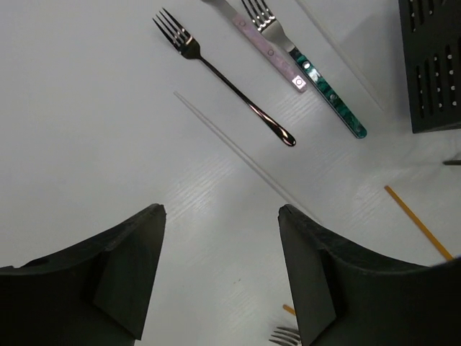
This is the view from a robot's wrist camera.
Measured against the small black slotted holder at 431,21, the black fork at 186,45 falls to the left in the image.
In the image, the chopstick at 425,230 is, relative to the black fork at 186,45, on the right.
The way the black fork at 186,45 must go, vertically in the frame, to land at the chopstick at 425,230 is down.
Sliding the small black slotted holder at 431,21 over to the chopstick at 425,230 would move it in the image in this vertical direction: down.
